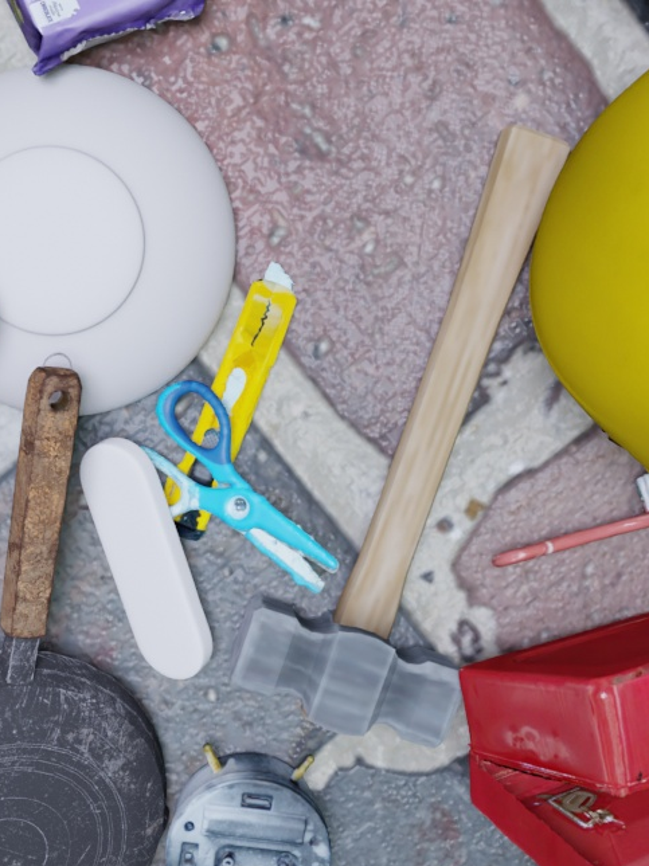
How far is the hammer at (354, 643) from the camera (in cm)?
64.2
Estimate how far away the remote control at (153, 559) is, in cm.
64.9
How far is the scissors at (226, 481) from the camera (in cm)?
62.9
